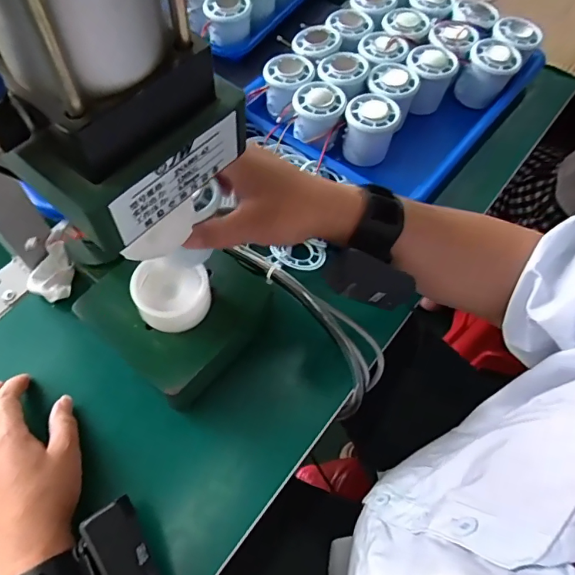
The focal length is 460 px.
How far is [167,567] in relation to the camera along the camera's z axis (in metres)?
0.35

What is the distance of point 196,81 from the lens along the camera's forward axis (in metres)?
0.20

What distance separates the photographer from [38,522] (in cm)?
28.3

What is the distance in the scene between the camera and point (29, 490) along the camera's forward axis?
0.29 meters

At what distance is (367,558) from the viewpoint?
328 millimetres

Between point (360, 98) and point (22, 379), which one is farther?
point (360, 98)

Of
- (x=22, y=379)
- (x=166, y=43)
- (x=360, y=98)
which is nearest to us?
(x=166, y=43)

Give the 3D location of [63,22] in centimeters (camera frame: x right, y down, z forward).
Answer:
(-7.6, -9.0, 15.0)

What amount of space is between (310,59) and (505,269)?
326 mm

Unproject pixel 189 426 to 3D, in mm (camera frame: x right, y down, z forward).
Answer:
(-94, 132, 429)

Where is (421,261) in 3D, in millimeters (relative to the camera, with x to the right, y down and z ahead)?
(111, -22, 397)

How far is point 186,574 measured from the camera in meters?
0.35

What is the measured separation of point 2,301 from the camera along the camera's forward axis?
0.42 meters

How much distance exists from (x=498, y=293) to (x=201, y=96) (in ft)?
1.03

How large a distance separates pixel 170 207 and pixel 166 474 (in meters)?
0.28

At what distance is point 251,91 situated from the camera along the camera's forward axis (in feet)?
1.81

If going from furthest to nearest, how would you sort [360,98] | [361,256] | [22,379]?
1. [360,98]
2. [22,379]
3. [361,256]

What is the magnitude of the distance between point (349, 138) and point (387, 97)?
0.202 ft

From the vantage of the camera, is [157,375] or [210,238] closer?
[210,238]

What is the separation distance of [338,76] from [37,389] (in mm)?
447

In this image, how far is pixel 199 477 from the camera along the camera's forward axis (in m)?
0.41

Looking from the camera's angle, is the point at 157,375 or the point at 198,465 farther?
the point at 198,465

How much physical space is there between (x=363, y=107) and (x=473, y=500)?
39.2cm
